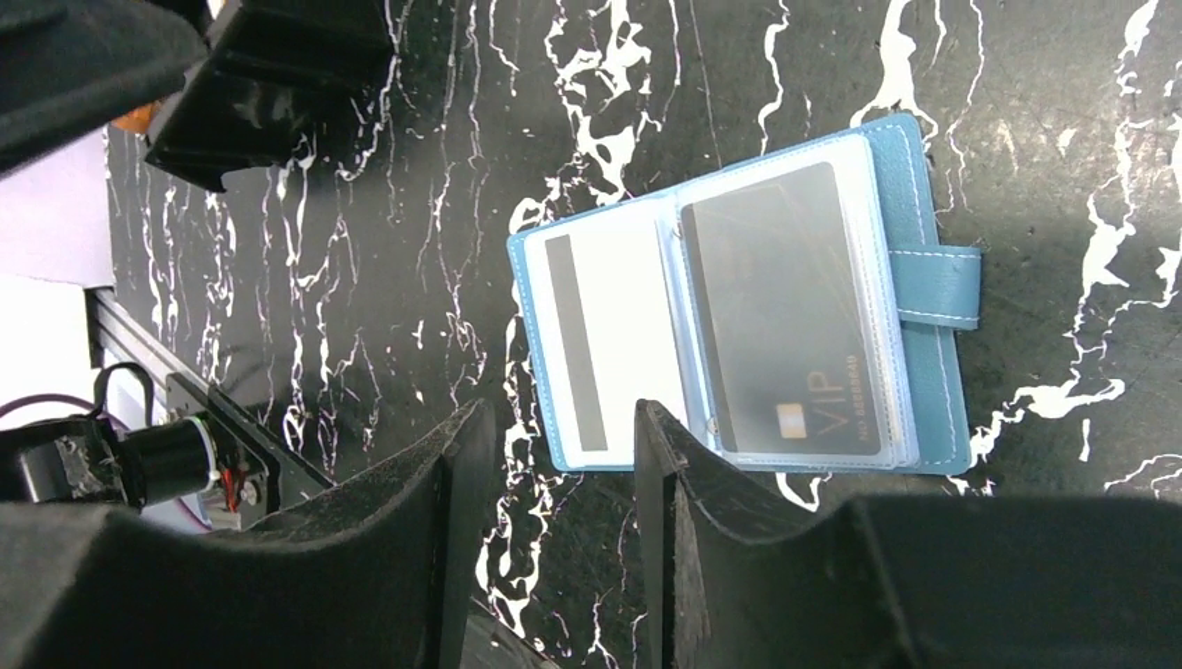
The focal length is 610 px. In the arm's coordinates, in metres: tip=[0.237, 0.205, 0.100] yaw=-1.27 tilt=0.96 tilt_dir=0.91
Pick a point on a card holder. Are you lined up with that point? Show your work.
Card holder: pixel (753, 315)
Where the gripper would land if lowered straight down: (703, 368)
Offset right in the picture: about 0.018 m
Offset up in the picture: about 0.020 m
Picture right, in the arm's axes = (cos(yaw), sin(yaw)) = (cos(-1.27), sin(-1.27)) = (0.296, -0.955)
Picture up, in the arm's axes = (-sin(yaw), cos(yaw)) = (0.955, 0.296)
Move = offset right * picture right + offset up * picture up = 0.018 * (0.296, -0.955) + 0.020 * (0.955, 0.296) = (0.024, -0.011) m
Target = tip + move = (0.237, 0.205) + (0.024, -0.011) = (0.261, 0.194) m
Distance to move = sqrt(0.024^2 + (-0.011)^2) = 0.026 m
Lined up (within 0.02 m)? 0.026 >= 0.02, so no
